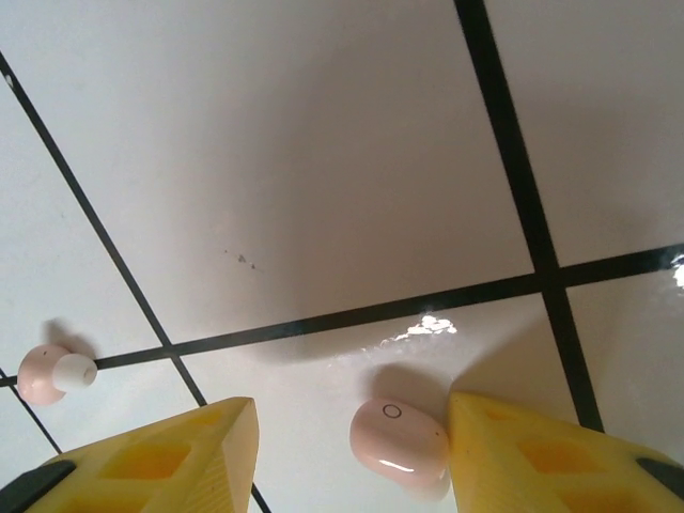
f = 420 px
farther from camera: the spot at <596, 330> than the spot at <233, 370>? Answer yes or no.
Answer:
No
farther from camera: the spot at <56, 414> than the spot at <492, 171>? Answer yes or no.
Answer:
Yes
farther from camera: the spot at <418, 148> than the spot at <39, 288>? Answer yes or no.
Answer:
No
